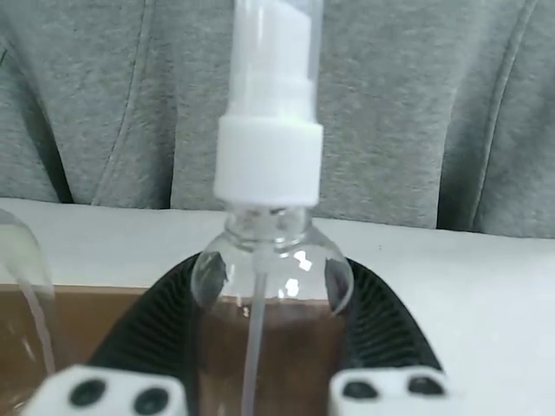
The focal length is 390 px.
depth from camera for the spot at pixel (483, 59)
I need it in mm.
256
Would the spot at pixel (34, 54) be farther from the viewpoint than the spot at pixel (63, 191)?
No.
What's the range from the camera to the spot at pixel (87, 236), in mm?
313
